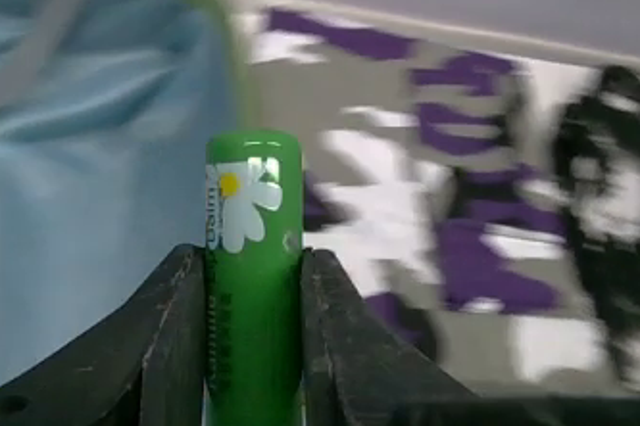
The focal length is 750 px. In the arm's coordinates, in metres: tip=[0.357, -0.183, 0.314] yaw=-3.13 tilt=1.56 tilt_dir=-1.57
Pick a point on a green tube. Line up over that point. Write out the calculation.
Green tube: at (252, 327)
Going straight down, the gripper lands at: (258, 265)
Gap right in the picture ≈ -0.003 m
Gap up in the picture ≈ -0.017 m
Picture right, in the arm's axes = (cos(yaw), sin(yaw)) = (cos(-3.13), sin(-3.13)) = (-1.000, -0.012)
Picture up, in the arm's axes = (-sin(yaw), cos(yaw)) = (0.012, -1.000)
Move = gap right × picture right + gap up × picture up = -0.003 × (-1.000, -0.012) + (-0.017) × (0.012, -1.000) = (0.003, 0.017) m
Target = tip + move = (0.357, -0.183) + (0.003, 0.017) = (0.360, -0.166) m
Distance to move = √(0.003² + 0.017²) = 0.017 m
Lined up to begin with (within 0.02 m)? 0.017 < 0.02, so yes
